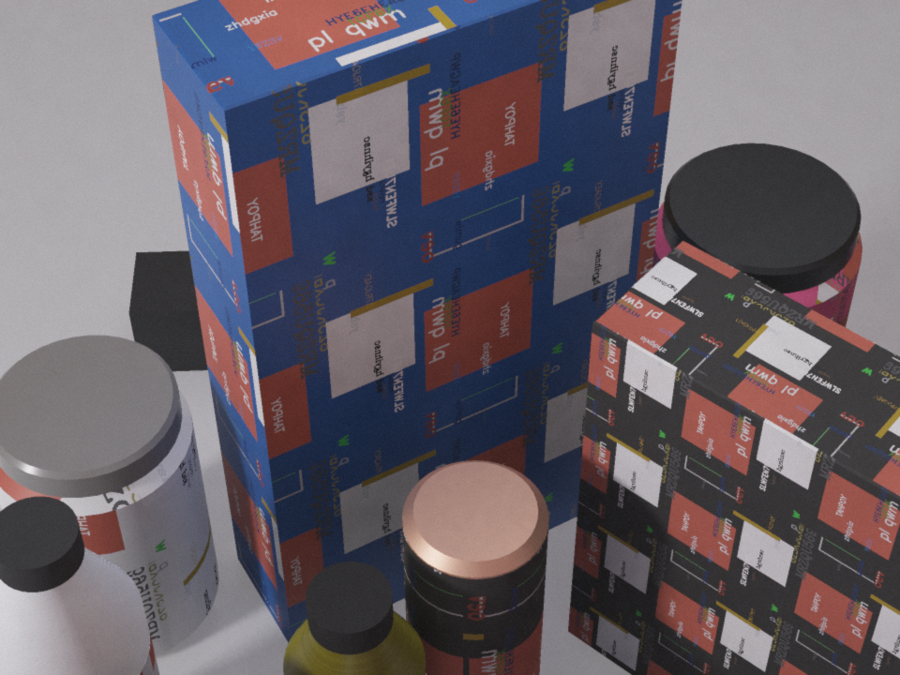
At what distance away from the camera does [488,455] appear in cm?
71.3

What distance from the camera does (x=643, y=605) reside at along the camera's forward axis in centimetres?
68.6

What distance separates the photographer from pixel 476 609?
2.021 feet

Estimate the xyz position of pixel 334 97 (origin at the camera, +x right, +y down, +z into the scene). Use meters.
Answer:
(-0.036, -0.075, 0.539)

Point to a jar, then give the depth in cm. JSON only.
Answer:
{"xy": [115, 468], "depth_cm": 64.1}

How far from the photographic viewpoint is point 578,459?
0.751 meters

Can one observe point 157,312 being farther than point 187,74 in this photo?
Yes

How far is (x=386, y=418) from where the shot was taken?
661mm

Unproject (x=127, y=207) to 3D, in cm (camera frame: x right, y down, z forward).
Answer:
(-17.5, -7.0, 92.8)

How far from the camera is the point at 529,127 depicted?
1.950ft

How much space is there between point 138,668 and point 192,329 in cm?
25.0

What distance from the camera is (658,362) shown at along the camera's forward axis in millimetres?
588

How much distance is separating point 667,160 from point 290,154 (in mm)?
444

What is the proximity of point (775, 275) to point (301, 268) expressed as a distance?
21.3cm

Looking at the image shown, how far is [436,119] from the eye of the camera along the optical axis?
1.865 ft

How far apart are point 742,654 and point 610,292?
150 millimetres

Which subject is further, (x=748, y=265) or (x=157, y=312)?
(x=157, y=312)

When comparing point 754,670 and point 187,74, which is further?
point 754,670
